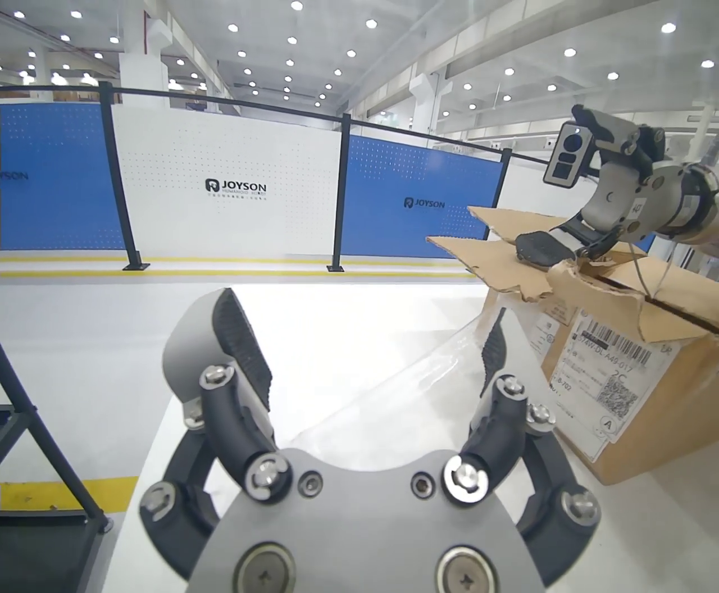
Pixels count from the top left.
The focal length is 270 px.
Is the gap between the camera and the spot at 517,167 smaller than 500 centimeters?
yep
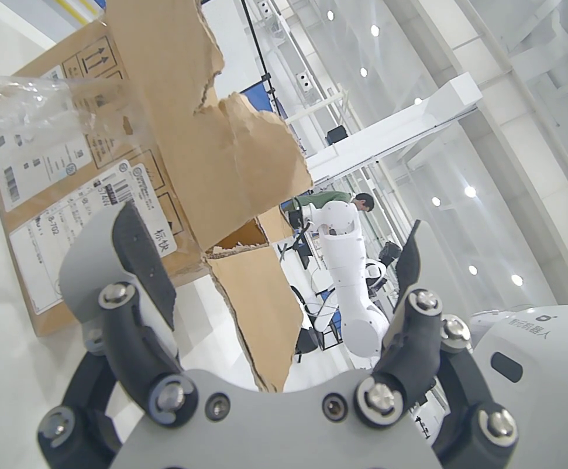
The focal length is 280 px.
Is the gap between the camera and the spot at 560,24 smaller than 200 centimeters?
nope
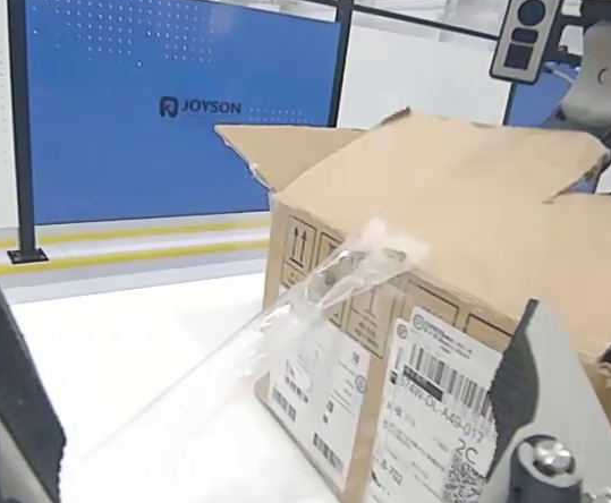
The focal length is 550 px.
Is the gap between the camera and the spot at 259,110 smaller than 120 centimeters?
nope
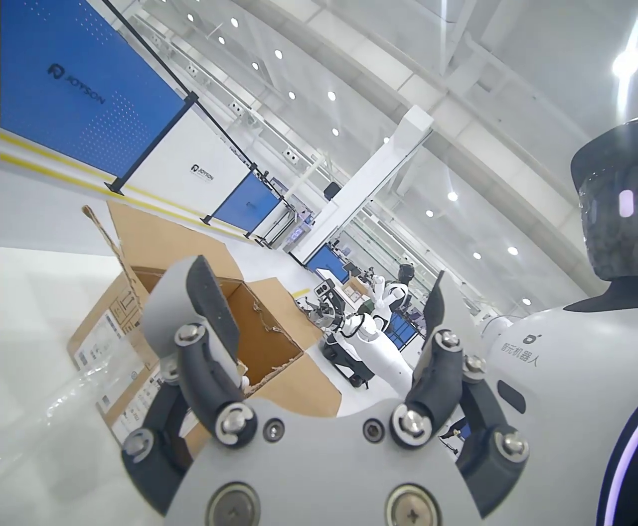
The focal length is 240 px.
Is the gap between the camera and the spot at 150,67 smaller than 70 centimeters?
nope
